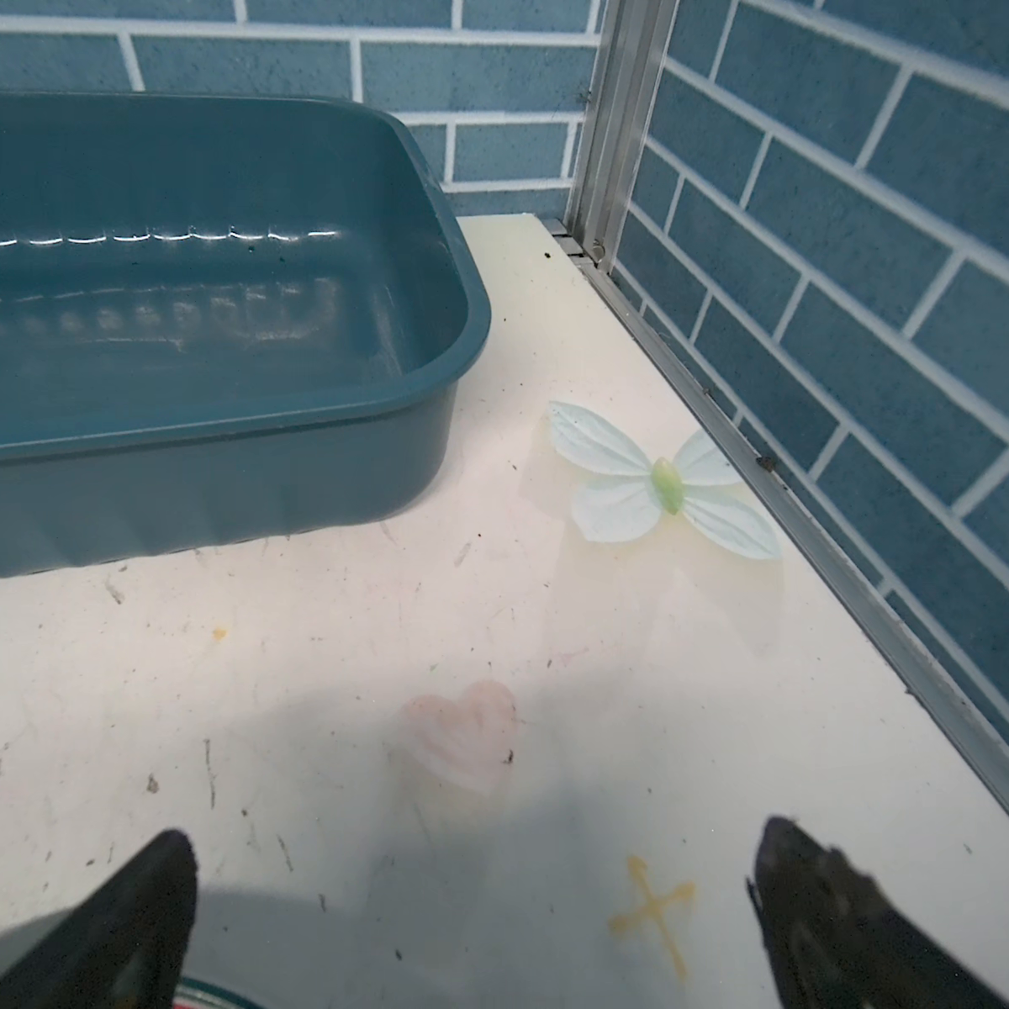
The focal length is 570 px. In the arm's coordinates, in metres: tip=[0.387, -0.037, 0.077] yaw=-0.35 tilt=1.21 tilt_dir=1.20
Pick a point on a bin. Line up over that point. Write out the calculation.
Bin: pixel (82, 508)
Going straight down, the gripper lands at: (441, 930)
Error right in the image: about -0.111 m
Error up in the image: about 0.094 m
Image right, in the arm's axes = (cos(yaw), sin(yaw)) = (cos(-0.35), sin(-0.35)) = (0.939, -0.343)
Image up, in the arm's axes = (-sin(yaw), cos(yaw)) = (0.343, 0.939)
Move = error right * image right + error up * image up = -0.111 * (0.939, -0.343) + 0.094 * (0.343, 0.939) = (-0.072, 0.126) m
New position = tip + move = (0.387, -0.037) + (-0.072, 0.126) = (0.315, 0.089) m
Length of the move = sqrt((-0.072)^2 + 0.126^2) = 0.145 m
Already lined up (within 0.02 m)? 0.145 >= 0.02, so no
